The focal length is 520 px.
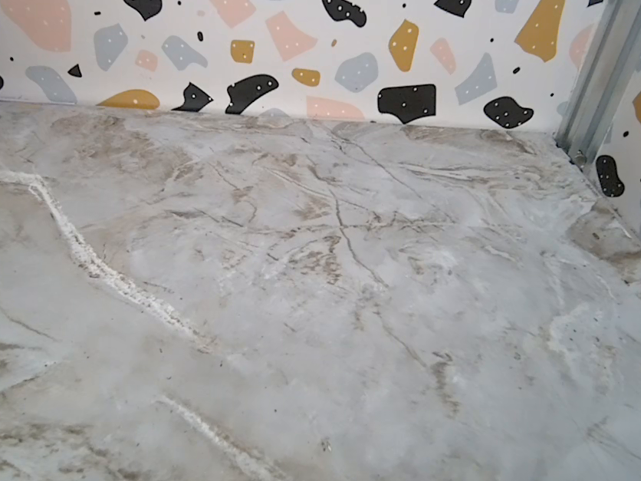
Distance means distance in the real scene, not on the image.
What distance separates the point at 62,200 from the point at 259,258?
138 mm

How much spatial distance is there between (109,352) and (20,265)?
0.085 metres

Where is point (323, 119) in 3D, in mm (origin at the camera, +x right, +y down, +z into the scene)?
(1, -99, 458)

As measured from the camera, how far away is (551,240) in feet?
1.152

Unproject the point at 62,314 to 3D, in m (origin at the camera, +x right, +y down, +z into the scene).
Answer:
(-0.131, 0.036, 0.255)

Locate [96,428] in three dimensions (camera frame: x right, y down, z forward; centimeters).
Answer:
(-9.4, 7.4, 21.0)

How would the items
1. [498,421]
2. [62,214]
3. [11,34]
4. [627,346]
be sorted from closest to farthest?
[498,421] → [627,346] → [62,214] → [11,34]

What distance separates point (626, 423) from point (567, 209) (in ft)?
0.577

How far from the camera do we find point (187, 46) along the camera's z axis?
0.457 m

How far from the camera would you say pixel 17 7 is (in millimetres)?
428

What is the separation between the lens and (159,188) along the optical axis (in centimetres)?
35.1

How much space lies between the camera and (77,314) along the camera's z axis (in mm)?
256

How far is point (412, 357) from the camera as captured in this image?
260mm

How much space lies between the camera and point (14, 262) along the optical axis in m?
0.280

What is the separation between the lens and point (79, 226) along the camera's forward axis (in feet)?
1.014

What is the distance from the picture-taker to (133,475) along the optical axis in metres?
0.197

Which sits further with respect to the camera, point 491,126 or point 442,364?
point 491,126

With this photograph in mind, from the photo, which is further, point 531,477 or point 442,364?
point 442,364

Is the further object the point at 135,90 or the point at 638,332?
the point at 135,90

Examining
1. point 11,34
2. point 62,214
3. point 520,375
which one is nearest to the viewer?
point 520,375

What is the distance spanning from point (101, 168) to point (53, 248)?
8.7 centimetres

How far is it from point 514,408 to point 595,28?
37.2cm

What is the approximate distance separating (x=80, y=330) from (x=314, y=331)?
0.381 feet
